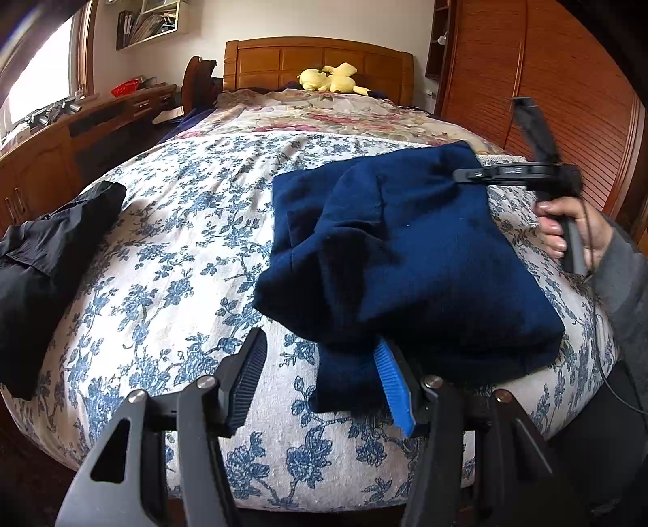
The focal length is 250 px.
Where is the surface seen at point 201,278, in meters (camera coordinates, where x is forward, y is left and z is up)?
(0.214, 0.113, -0.007)

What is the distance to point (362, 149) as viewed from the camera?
0.575m

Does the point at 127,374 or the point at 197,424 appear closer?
the point at 197,424

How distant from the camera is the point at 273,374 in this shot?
14.1 cm

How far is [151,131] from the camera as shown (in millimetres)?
1011

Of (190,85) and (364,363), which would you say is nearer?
(364,363)

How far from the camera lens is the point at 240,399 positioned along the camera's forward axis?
0.076 metres

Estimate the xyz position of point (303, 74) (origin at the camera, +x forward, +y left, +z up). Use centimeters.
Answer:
(129.3, 11.9, 131.7)

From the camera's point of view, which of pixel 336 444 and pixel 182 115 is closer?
pixel 336 444

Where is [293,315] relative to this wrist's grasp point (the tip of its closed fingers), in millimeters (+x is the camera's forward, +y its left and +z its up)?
(0, 15, 11)

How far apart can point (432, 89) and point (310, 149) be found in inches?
76.13

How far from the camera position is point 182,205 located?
31.8 cm

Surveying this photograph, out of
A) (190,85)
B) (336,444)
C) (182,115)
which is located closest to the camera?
(336,444)

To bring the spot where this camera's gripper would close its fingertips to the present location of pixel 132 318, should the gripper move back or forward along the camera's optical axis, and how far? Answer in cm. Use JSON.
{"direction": "forward", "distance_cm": 3.4}

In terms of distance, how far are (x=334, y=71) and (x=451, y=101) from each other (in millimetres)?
843

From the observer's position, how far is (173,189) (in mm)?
360

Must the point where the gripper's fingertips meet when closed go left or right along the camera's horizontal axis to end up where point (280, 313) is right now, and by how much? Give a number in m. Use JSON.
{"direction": "left", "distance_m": 0.022}

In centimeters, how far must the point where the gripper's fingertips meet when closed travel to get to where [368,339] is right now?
2.6

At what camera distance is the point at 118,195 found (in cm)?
27.7

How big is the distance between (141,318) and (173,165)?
0.426 metres

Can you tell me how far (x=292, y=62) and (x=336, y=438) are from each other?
2014 mm

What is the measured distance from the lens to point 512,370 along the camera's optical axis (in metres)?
0.138

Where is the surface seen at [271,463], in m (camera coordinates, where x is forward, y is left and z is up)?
(0.103, 0.027, -0.104)

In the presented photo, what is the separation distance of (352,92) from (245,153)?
1.350 meters

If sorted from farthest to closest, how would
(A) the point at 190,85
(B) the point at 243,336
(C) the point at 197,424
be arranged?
(A) the point at 190,85
(B) the point at 243,336
(C) the point at 197,424

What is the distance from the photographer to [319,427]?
11.9cm

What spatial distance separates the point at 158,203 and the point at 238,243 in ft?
0.632
